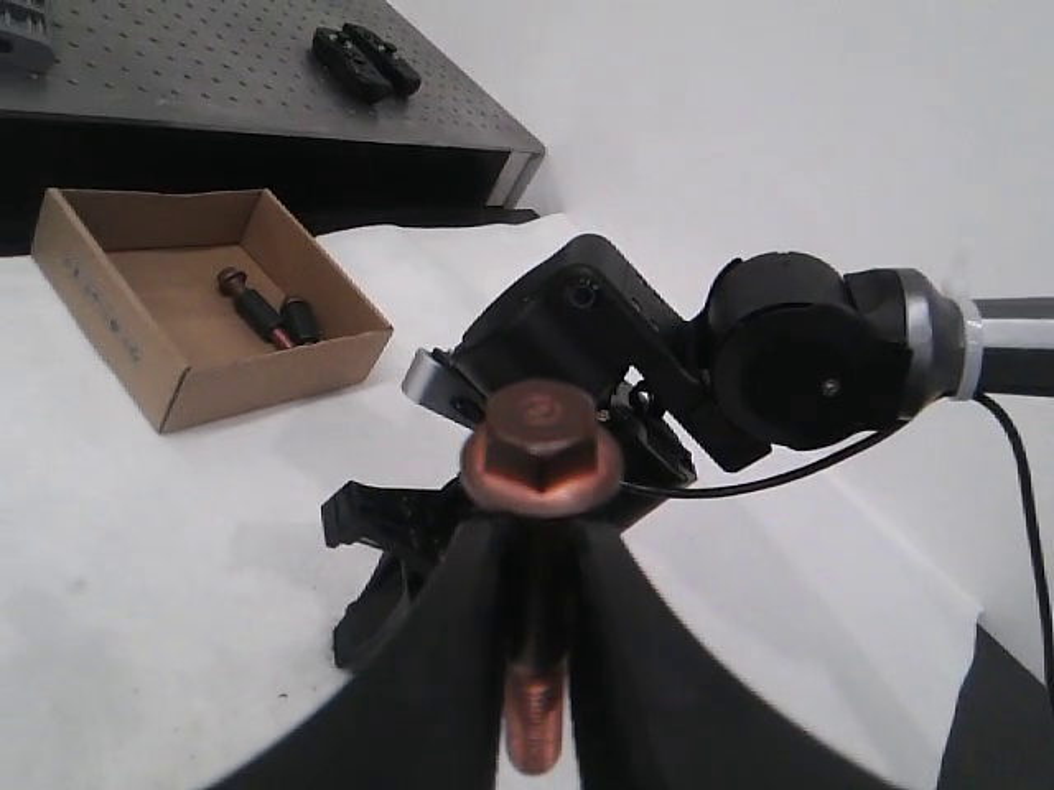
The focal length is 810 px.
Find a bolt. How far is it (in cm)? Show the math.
Position in the image: (542, 469)
Edges: (466, 440), (623, 457)
Size in the image = sqrt((623 - 466)^2 + (457 - 440)^2) = 158 px
Actual size ≈ 1.9 cm
Depth = focal length * actual size / size in the image = 810 * 1.9 / 158 = 9.7 cm
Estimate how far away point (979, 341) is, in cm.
31.1
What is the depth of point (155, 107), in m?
0.573
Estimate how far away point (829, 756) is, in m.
0.064
